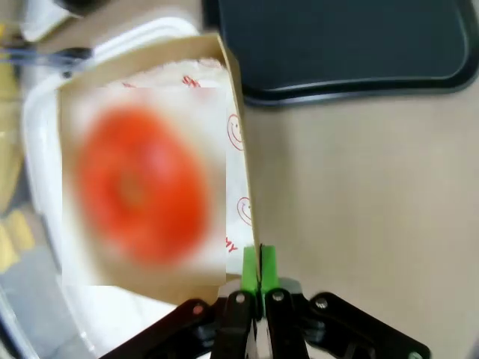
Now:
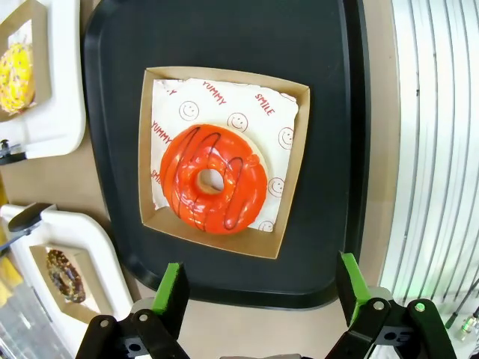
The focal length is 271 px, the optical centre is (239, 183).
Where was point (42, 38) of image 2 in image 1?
out of view
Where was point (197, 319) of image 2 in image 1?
[319, 160]
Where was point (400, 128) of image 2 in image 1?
out of view
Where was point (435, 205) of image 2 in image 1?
out of view
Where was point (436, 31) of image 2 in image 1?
out of view
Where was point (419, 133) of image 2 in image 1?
out of view
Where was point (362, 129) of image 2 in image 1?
out of view
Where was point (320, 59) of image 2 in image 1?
out of view
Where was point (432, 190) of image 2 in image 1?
out of view
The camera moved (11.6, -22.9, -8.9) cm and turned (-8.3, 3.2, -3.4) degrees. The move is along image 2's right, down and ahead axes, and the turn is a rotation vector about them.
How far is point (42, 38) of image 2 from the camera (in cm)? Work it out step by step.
Match in image 1: out of view, so can't triangulate
Depth ≈ 23.1 cm
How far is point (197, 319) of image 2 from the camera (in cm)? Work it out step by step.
Match in image 1: (319, 160)
Lens distortion: too large to triangulate
Depth ≈ 32.2 cm
